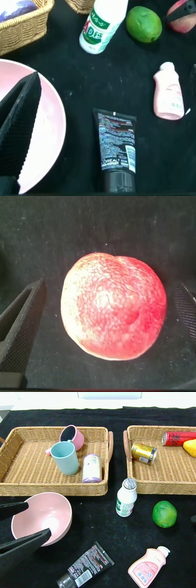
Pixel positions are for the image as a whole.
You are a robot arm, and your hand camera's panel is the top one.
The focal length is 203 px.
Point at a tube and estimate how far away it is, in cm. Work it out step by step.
Pixel: (115, 149)
Edges: (99, 150), (135, 150)
Size in pixels = 135 - 99 = 36 px
Real size ~ 5.1 cm
Distance = focal length * real size / size in pixels = 203 * 5.1 / 36 = 28.8 cm
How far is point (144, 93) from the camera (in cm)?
37.0
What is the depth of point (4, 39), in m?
0.28
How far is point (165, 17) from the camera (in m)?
0.48
